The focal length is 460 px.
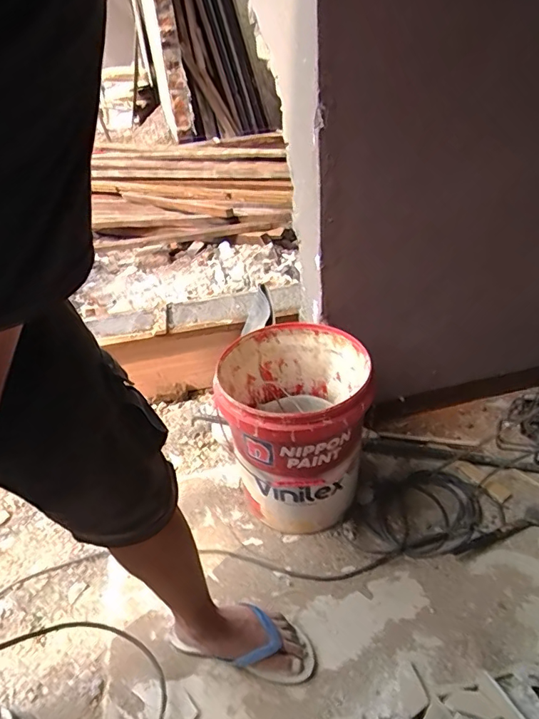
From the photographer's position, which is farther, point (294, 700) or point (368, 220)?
point (368, 220)

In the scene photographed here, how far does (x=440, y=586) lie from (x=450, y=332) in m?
0.605

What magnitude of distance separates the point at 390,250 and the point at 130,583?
0.943m

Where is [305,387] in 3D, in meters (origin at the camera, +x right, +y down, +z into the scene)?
(0.089, 0.069, 1.141)

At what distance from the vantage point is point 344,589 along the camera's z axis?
0.924m

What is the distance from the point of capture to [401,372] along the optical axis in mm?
1351

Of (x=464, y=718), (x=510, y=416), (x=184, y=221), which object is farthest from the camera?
(x=184, y=221)

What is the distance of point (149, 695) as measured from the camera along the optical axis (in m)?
0.805

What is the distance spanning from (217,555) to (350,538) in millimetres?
293

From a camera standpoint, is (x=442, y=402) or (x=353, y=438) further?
(x=442, y=402)

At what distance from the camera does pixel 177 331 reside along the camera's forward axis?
144.9cm

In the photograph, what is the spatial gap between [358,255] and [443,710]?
3.036ft

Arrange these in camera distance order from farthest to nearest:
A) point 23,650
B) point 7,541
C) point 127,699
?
point 7,541, point 23,650, point 127,699

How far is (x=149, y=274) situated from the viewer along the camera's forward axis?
82.92 inches

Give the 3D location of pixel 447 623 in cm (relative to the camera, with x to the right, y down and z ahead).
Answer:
(33.2, 49.3, 86.3)

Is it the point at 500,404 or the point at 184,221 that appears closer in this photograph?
the point at 500,404

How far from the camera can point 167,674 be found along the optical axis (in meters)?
0.821

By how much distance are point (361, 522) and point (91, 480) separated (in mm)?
699

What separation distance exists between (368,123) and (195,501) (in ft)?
3.009

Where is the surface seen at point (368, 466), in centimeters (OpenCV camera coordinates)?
(25.3, 27.3, 117.7)

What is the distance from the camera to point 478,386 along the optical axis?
4.474 feet

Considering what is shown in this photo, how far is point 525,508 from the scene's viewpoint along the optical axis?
105.7 centimetres

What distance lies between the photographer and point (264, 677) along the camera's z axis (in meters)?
0.808
